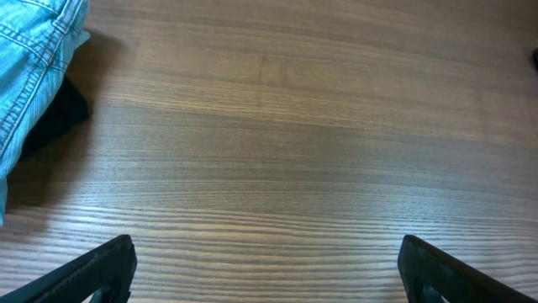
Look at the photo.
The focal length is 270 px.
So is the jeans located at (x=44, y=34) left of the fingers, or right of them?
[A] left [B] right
A
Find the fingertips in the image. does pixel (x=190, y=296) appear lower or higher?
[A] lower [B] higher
A
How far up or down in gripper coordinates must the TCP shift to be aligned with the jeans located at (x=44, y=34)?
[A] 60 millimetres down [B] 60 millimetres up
B
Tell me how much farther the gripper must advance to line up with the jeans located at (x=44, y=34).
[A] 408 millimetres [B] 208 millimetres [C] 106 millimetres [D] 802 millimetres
B
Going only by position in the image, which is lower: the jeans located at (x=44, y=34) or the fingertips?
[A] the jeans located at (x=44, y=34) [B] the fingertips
B
